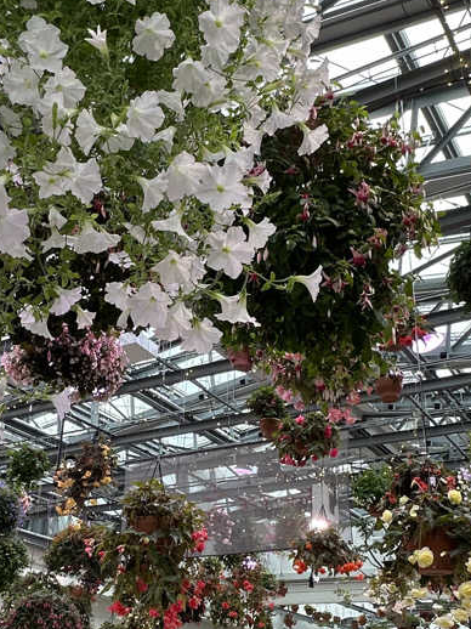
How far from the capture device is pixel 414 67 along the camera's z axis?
776 centimetres

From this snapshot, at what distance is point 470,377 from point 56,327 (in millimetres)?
11374

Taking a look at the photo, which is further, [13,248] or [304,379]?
[304,379]

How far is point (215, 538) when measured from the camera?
8.25 m

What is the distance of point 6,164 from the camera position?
1.02m

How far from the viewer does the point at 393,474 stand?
19.1 ft

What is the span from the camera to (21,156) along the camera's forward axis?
1084 millimetres

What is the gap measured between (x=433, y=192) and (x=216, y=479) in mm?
3943

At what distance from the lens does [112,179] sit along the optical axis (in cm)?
121

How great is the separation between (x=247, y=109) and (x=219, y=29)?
0.18 metres

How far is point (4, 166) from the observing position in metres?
1.00

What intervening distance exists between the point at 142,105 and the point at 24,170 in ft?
0.65

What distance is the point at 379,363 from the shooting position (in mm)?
2086

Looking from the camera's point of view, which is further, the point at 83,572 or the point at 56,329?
the point at 83,572

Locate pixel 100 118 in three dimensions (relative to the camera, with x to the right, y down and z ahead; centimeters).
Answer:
(-19, -28, 115)

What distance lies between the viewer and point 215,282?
55.4 inches

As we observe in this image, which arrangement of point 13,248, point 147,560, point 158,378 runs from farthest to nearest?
point 158,378
point 147,560
point 13,248

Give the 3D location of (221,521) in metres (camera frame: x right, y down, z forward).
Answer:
(-0.15, 2.20, 8.30)

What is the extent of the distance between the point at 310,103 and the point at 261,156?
1.79ft

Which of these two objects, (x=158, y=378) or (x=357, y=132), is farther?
(x=158, y=378)

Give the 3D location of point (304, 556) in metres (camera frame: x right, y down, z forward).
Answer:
(0.75, 2.66, 8.60)

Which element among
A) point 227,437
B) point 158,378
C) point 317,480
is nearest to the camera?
point 317,480

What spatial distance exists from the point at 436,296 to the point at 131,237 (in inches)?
385
